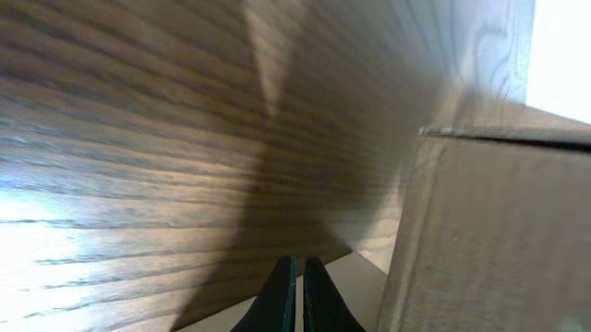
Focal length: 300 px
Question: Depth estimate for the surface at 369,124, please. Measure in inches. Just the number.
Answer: 7.7

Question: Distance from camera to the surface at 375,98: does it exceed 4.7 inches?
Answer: Yes

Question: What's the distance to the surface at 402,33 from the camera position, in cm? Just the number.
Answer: 17.2

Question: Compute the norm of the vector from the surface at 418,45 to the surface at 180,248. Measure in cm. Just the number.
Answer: 18.5

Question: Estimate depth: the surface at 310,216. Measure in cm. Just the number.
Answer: 19.4

